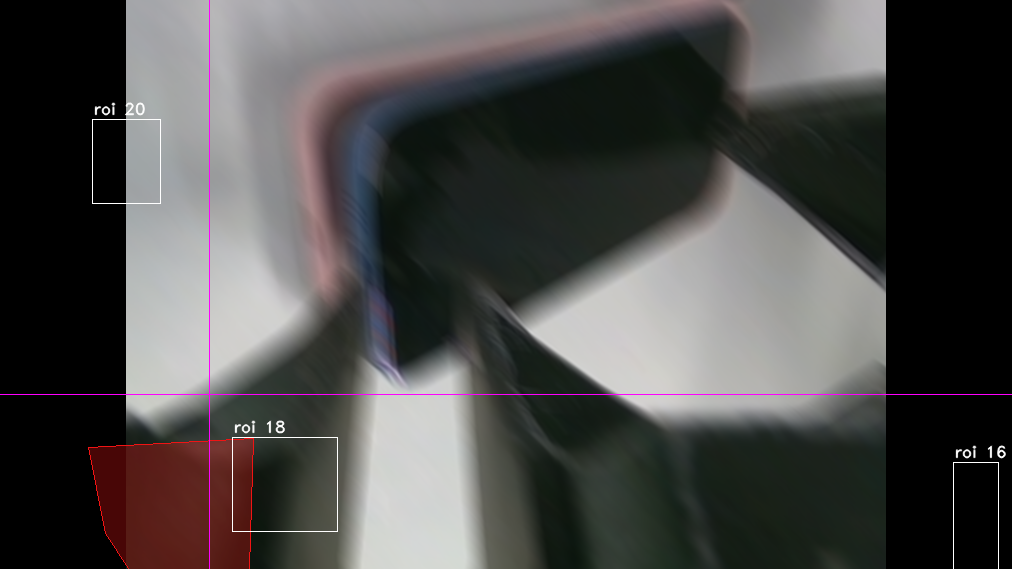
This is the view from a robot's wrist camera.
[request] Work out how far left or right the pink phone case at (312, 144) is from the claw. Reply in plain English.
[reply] Measured sideways from the fingers, the position of the pink phone case at (312, 144) is 2.3 cm to the left.
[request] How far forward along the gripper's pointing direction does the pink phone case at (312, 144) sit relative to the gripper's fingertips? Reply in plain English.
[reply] Along the gripper's pointing direction, the pink phone case at (312, 144) lies ahead of the fingertips by 3.2 cm.
